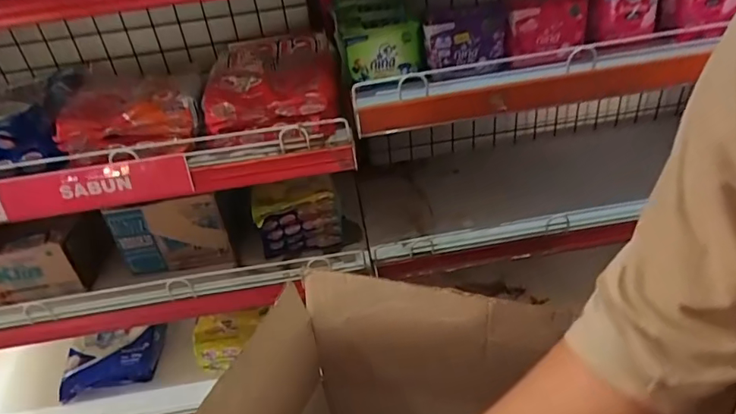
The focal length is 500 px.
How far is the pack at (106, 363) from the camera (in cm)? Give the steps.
Endpoints: (59, 401), (166, 324)
Physical size ≈ 26.3 cm
Apparent size = √((166 − 59)² + (401 − 324)²) = 132 px
Depth = focal length × physical size ÷ apparent size = 500 × 26.3 ÷ 132 = 99.6 cm
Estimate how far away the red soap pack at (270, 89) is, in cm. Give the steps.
Endpoints: (202, 95), (337, 76)
Physical size ≈ 21.0 cm
Apparent size = √((337 − 202)² + (95 − 76)²) = 136 px
Depth = focal length × physical size ÷ apparent size = 500 × 21.0 ÷ 136 = 77.2 cm
